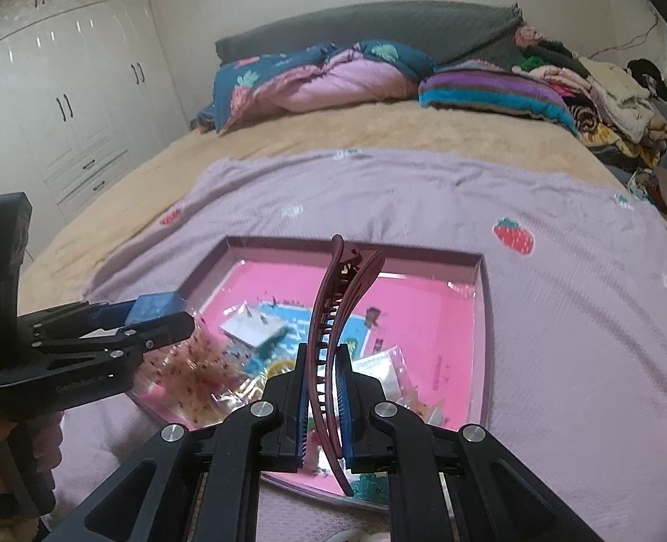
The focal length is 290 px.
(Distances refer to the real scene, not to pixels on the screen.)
> Compute the norm of the vector from pixel (170, 119) to pixel (282, 526). Round it. Don't use digits.
Three hundred centimetres
> Estimate the distance that separates pixel (423, 81) and pixel (258, 467). Round it. Don't use digits.
One hundred twenty-three centimetres
> How far from pixel (477, 347) is pixel (172, 166)? Round it. Don't use digits.
One hundred twelve centimetres
> quick q: pixel (258, 467) farther from cam than pixel (282, 526)?
Nope
> From where this photo was taken, how far away is pixel (477, 347)? Round it. Don't use digits.
Twenty-one centimetres
